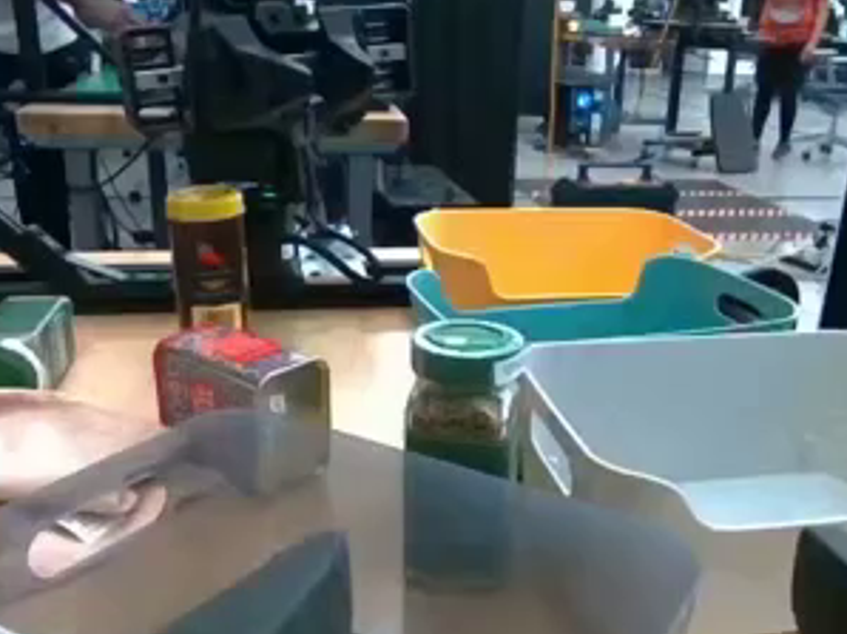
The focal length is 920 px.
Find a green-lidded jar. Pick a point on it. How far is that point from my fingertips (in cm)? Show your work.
Where the fingertips would meet: pixel (573, 574), depth ≈ 10.9 cm
Green-lidded jar: pixel (464, 348), depth ≈ 35.6 cm
Ahead = object depth − fingertip depth = 35.6 − 10.9 = 24.7 cm
Right of the fingertips ≈ -1.8 cm
Down from the fingertips ≈ -4.5 cm
Straight-line distance = √(ahead² + right² + down²) = √(24.7² + (-1.8)² + (-4.5)²) = 25.2 cm
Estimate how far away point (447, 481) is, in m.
0.320
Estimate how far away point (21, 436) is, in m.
0.431
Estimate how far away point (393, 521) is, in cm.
33.7
